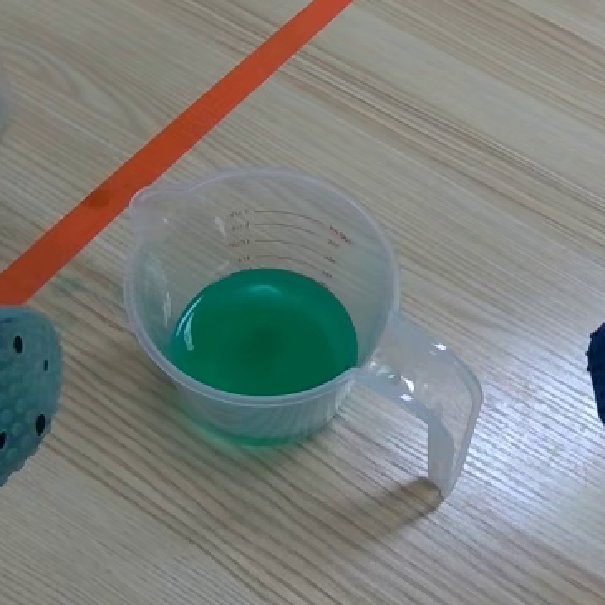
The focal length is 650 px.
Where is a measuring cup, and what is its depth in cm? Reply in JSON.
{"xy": [206, 231], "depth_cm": 24.8}
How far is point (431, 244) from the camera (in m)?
0.351
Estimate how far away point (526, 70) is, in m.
0.428
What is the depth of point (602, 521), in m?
0.293
